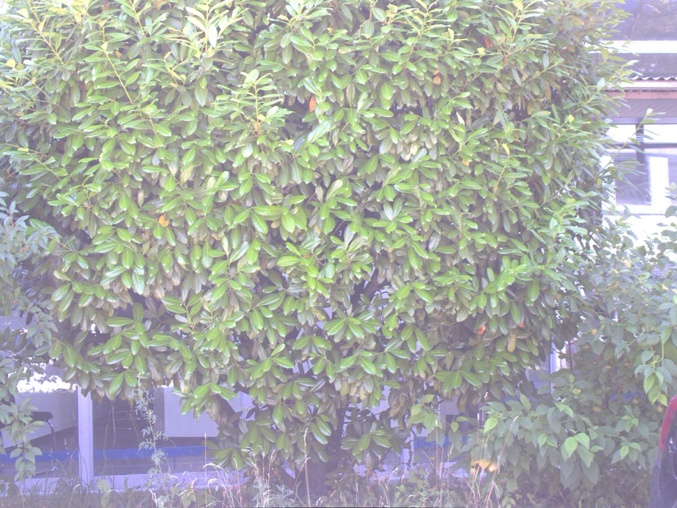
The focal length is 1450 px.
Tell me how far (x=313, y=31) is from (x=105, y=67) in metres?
0.97

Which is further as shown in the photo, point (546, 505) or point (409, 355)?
point (546, 505)

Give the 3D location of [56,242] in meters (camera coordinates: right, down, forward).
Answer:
(-1.26, -0.05, 6.46)

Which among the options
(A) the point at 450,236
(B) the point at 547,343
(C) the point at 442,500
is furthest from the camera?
(C) the point at 442,500

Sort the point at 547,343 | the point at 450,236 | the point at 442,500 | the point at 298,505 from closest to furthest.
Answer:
the point at 298,505 < the point at 450,236 < the point at 547,343 < the point at 442,500

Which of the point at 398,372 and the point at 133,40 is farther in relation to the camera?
the point at 398,372

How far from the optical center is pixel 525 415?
7.22 m

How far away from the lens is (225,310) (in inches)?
258

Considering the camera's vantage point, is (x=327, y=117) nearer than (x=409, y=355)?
Yes

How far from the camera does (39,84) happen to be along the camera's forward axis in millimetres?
7013

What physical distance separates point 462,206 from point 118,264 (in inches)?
63.4

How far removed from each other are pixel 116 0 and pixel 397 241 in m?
1.71

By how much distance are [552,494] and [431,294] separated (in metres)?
1.58

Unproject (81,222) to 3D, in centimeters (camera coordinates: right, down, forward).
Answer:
(-117, -14, 664)

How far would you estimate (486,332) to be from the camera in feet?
24.7

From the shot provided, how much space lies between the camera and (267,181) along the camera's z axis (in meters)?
6.52

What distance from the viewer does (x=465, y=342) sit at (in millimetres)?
7476

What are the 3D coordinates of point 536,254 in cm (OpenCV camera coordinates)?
(98, 0, 713)

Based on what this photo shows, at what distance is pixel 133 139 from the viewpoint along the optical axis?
658 cm

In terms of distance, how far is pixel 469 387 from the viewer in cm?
719

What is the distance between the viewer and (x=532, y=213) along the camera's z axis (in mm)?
7038

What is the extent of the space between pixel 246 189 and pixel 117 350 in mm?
1555

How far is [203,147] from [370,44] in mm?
888
